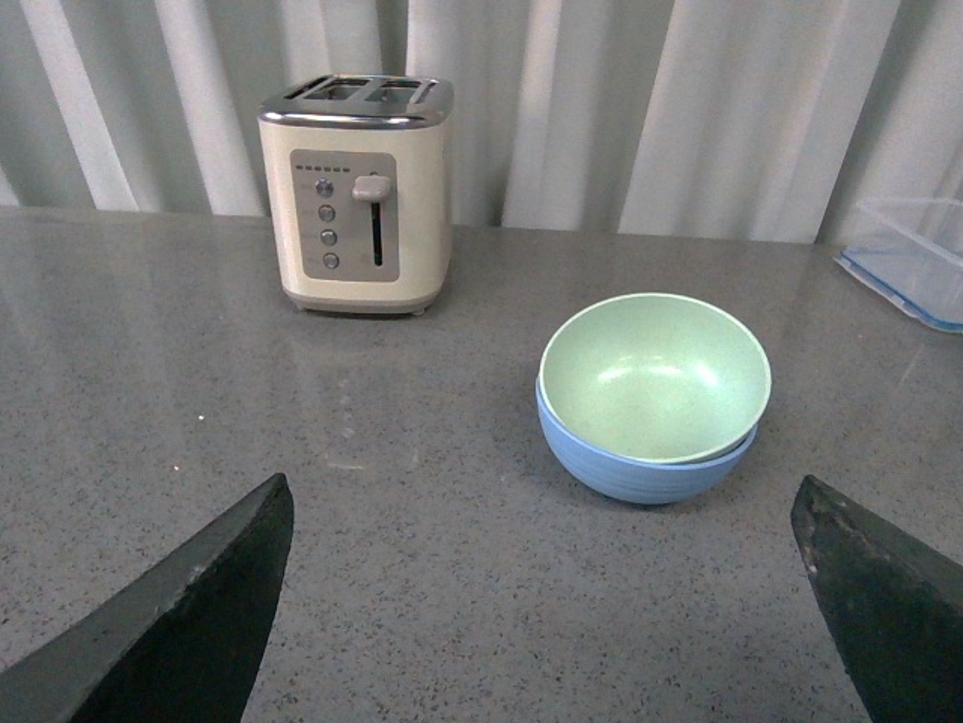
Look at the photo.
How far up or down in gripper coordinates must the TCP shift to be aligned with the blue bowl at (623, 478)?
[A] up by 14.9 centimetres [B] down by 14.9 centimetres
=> [B]
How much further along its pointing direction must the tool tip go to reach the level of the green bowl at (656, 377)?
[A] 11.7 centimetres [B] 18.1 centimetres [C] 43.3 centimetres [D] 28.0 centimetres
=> [D]
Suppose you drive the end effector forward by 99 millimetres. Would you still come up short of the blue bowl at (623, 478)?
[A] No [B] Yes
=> [B]
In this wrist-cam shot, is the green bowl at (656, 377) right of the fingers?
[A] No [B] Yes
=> [B]
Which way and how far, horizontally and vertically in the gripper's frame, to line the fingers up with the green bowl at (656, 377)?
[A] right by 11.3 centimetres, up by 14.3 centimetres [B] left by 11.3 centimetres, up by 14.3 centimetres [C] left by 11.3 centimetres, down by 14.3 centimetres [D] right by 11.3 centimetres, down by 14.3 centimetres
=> [D]
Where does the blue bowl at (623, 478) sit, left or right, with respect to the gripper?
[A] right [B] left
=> [A]
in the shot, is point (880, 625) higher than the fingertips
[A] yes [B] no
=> [B]
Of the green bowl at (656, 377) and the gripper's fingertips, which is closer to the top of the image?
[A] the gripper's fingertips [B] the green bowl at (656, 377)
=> [B]
